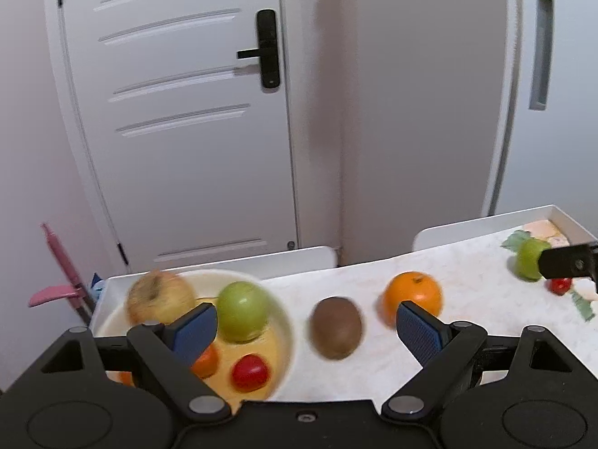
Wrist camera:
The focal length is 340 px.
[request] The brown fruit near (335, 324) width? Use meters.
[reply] It measures about 0.051m.
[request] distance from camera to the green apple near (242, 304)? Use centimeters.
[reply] The green apple near (242, 304) sits about 30.1cm away.
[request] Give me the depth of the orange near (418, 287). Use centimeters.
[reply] Roughly 31.4cm from the viewpoint.
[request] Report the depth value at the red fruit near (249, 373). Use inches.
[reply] 10.3in from the camera.
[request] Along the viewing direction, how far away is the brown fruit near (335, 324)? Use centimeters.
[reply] 30.3cm or so.
